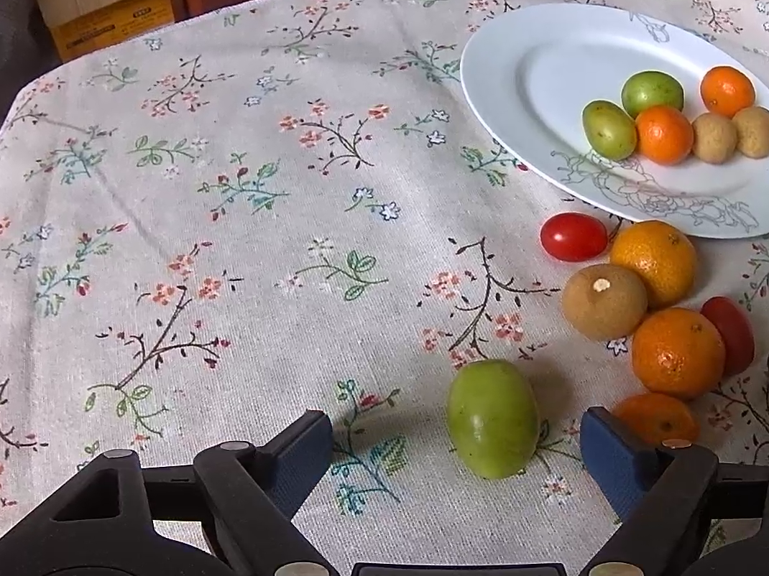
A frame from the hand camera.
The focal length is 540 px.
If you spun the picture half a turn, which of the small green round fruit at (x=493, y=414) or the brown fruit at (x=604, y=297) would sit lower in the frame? The brown fruit
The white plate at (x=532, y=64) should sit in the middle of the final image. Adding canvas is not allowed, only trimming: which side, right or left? Left
